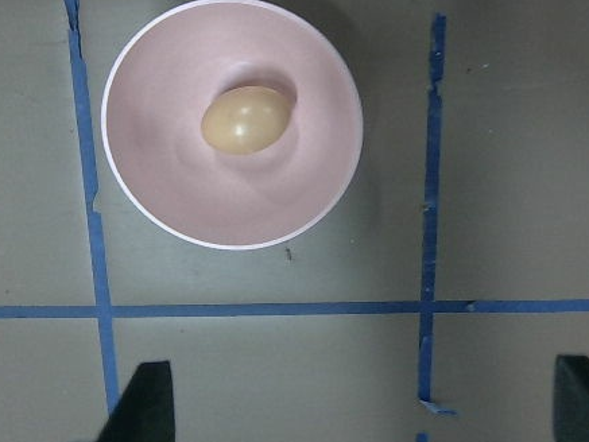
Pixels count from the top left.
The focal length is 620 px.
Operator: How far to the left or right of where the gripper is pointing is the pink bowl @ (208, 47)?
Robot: I'd say 8cm left.
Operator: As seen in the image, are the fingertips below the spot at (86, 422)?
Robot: No.
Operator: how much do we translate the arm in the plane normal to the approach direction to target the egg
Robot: About 5cm left and 5cm up.
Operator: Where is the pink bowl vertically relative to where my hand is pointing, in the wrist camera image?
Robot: Nudge it 10cm up.
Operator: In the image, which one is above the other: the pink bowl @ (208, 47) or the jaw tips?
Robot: The pink bowl @ (208, 47) appears above the jaw tips in the image.
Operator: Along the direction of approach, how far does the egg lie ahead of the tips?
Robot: I'd say 23cm.
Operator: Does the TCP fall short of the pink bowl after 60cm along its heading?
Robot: no
